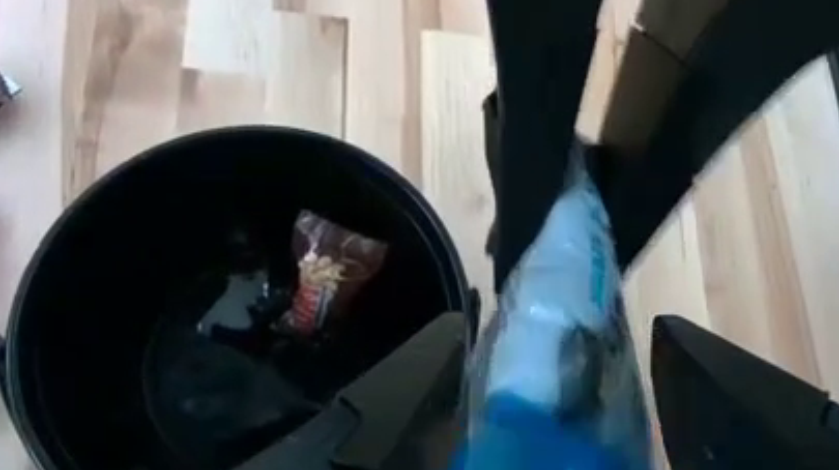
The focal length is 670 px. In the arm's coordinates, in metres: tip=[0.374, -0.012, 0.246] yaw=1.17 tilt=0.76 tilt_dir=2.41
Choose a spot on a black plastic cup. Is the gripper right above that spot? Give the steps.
Black plastic cup: at (222, 185)
Where the gripper would land: (565, 342)
Offset right in the image ≈ -0.077 m
Offset up in the image ≈ 0.090 m
Image right, in the arm's axes = (cos(yaw), sin(yaw)) = (cos(1.17), sin(1.17)) = (0.390, 0.921)
Image up, in the arm's axes = (-sin(yaw), cos(yaw)) = (-0.921, 0.390)
Move = offset right * image right + offset up * image up = -0.077 * (0.390, 0.921) + 0.090 * (-0.921, 0.390) = (-0.113, -0.036) m
Target = tip + move = (0.374, -0.012) + (-0.113, -0.036) = (0.261, -0.048) m
Length of the move = sqrt((-0.113)^2 + (-0.036)^2) = 0.119 m
Lined up (within 0.02 m)? 0.119 >= 0.02, so no
